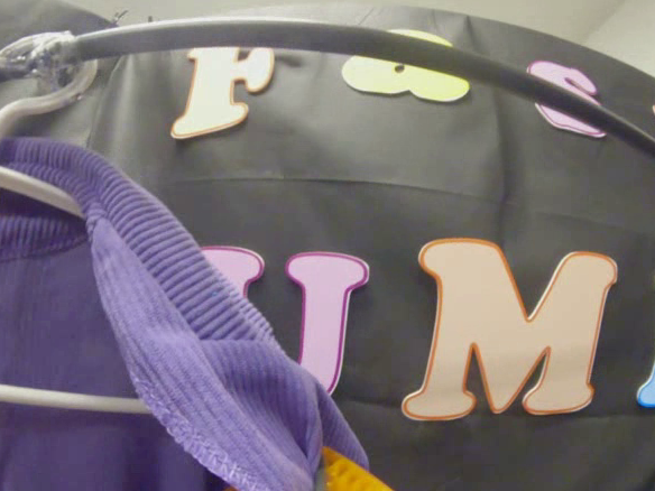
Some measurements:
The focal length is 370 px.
Camera-wise, the rail seen at (369,36) or the point at (471,165), which is closer? Answer in a sentence. -> Of the rail seen at (369,36) and the point at (471,165), the lower depth value goes to the rail seen at (369,36).
Distance of the point at (213,138) from the lens, in inches? Answer in a sentence. -> The point at (213,138) sits 24.6 in from the camera.
What's the z-distance of the point at (340,257) from the camera, in inches? Answer in a sentence. -> The camera is separated from the point at (340,257) by 20.2 in.
